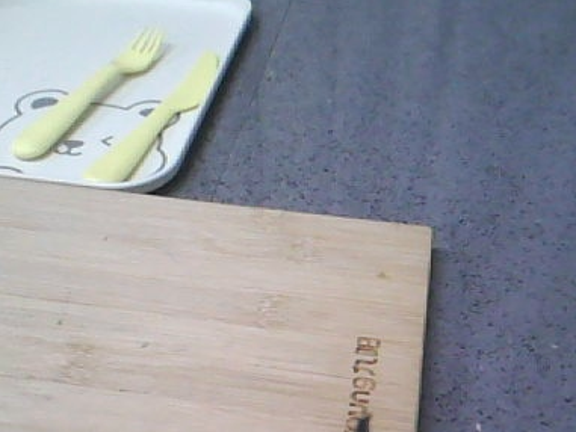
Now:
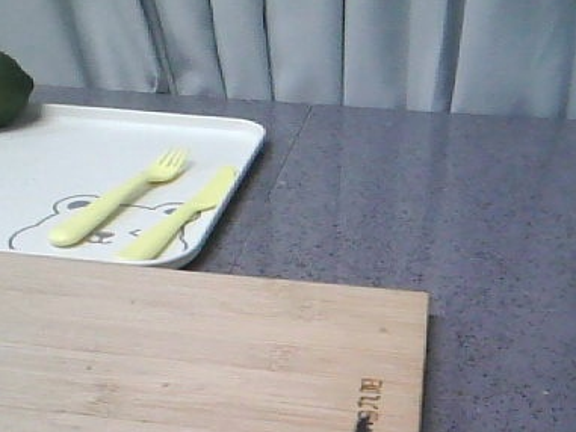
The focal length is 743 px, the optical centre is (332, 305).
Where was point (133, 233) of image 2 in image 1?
[106, 141]
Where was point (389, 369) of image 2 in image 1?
[387, 325]
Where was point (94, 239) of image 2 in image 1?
[62, 149]
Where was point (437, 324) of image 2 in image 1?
[440, 260]
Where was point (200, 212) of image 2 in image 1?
[179, 114]
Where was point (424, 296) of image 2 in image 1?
[426, 232]
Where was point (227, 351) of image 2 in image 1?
[211, 300]
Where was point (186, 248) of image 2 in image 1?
[164, 164]
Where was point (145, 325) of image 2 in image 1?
[121, 267]
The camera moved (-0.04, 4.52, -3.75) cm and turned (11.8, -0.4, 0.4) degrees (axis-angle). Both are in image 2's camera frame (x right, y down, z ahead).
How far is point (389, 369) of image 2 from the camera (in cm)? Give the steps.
In image 1: (387, 325)
Lens distortion: small
With the camera's turn undone = (387, 325) rotated by (-11.8, 0.4, -0.4) degrees = (394, 481)
Shift in y = 481 - 369 = 112 px
Pixels from centre = 481 - 305 = 176 px
Depth = (focal length * move down - pixels from centre * move ahead) / shift = (743 * 4.52 - 176 * (-3.75)) / 112 = (3358.36 - (-660)) / 112 = 4018.36 / 112 = 35.9 cm
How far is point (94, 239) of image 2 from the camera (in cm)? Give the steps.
In image 1: (62, 149)
Lens distortion: small
With the camera's turn undone = (62, 149) rotated by (-11.8, 0.4, -0.4) degrees = (73, 306)
Shift in y = 306 - 239 = 67 px
Pixels from centre = 306 - 305 = 1 px
Depth = (focal length * move down - pixels from centre * move ahead) / shift = (743 * 4.52 - 1 * (-3.75)) / 67 = (3358.36 - (-3.75)) / 67 = 3362.11 / 67 = 50.2 cm
